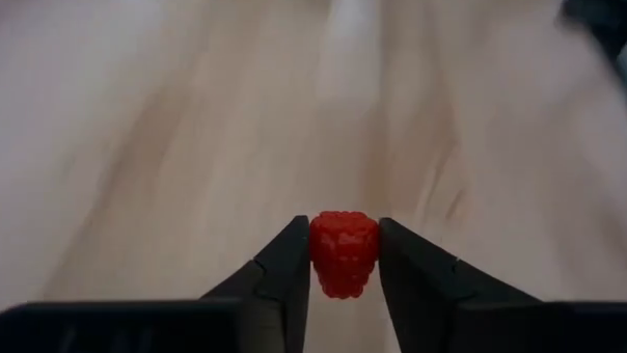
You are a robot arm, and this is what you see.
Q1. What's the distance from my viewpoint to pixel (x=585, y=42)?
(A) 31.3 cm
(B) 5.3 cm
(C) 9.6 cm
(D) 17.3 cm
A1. A

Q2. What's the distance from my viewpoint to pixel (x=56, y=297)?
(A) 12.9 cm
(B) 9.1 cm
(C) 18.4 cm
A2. A

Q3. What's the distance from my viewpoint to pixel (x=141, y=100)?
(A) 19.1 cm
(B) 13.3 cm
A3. A

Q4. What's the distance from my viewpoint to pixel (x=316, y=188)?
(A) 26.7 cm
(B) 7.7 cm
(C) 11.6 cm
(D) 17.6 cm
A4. D

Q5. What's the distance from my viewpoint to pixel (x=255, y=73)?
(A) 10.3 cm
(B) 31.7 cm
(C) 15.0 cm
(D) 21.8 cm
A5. D

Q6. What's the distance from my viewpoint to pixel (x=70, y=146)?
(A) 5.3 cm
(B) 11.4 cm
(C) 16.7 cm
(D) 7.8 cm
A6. C

